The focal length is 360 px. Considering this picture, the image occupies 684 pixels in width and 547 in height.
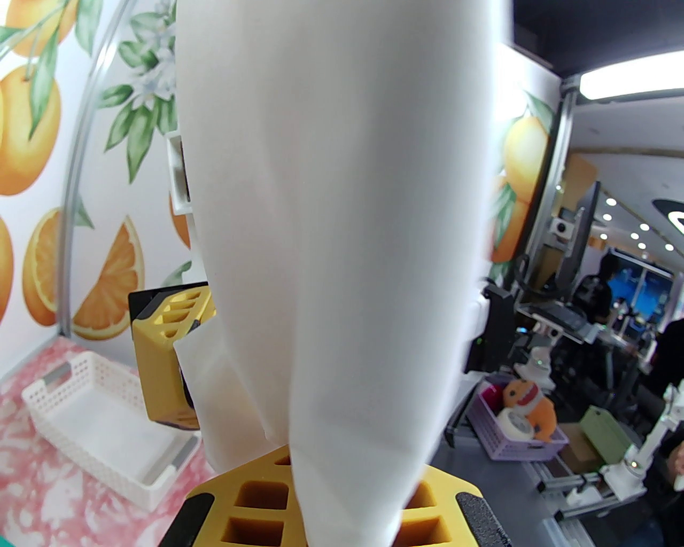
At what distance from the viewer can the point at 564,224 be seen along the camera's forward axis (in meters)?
0.65

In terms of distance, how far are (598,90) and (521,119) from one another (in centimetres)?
20.5

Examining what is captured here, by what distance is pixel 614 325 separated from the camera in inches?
109.30

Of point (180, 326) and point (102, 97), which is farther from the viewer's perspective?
point (102, 97)

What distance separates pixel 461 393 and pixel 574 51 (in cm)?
343.2

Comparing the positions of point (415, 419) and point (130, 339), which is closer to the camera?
point (415, 419)

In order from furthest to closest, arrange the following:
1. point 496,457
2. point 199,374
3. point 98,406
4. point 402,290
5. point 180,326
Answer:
point 496,457
point 98,406
point 180,326
point 199,374
point 402,290

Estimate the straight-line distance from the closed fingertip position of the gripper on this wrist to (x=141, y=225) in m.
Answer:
0.72

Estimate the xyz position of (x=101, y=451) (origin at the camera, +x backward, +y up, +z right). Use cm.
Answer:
(-44.8, -29.6, -38.8)

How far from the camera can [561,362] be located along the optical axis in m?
3.12

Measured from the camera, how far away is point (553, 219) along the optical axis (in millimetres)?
665

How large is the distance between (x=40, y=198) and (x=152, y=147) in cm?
27.6

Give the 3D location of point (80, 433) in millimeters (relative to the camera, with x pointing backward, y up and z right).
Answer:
(-456, -276, -440)

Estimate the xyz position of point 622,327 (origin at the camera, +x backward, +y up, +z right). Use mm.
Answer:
(-2914, -575, 3197)

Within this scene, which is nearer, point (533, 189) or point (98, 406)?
point (98, 406)

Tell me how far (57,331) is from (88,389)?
0.27 m

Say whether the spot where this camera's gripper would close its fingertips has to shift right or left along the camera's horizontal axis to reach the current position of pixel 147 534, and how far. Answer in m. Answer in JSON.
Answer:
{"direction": "left", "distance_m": 0.258}

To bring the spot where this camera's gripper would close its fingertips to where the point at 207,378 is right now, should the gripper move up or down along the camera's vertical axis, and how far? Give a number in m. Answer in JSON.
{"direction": "up", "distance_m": 0.019}

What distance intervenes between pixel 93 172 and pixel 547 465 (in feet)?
4.42

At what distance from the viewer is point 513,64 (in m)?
0.60

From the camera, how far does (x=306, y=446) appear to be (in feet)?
0.15

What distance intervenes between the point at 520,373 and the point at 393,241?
1.43 m

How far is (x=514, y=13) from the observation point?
218.0cm

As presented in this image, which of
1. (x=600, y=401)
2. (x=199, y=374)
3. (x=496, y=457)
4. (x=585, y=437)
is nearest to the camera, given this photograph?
(x=199, y=374)

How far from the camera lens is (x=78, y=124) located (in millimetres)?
574

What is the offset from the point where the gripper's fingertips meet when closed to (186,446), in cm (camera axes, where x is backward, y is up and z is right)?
(-37.2, -21.3, -21.6)

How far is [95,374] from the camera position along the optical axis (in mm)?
575
